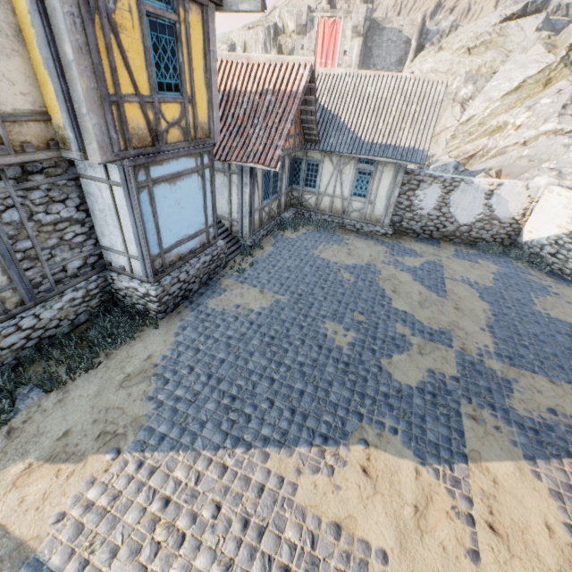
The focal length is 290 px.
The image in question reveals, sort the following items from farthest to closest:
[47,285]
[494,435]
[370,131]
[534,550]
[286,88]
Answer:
[370,131]
[286,88]
[47,285]
[494,435]
[534,550]

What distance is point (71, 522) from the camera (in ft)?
13.6

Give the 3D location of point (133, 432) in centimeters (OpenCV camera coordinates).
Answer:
(-280, 269, 526)

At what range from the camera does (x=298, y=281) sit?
996cm

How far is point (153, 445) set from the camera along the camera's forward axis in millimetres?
5094

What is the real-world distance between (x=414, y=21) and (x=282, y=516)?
5081 centimetres

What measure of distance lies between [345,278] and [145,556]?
28.2 ft

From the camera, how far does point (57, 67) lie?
15.2 feet

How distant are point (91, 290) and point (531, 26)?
1822 inches

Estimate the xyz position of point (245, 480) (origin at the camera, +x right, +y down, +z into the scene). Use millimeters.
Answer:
(-677, 3234, 4758)

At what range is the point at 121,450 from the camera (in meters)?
4.99

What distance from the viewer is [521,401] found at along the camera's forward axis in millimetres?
6527

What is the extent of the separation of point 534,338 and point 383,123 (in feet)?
32.3

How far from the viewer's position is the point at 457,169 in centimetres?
2102

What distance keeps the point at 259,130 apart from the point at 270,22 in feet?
159

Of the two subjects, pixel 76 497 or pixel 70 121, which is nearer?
pixel 76 497

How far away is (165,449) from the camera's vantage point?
506 cm

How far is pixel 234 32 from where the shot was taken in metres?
45.4

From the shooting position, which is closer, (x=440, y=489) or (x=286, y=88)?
(x=440, y=489)

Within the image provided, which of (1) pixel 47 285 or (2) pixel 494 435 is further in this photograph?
(1) pixel 47 285

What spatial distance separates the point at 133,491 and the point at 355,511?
3.51 m

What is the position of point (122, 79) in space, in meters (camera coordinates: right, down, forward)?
(-3.05, -3.85, 5.34)

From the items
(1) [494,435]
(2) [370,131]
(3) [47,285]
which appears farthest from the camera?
(2) [370,131]
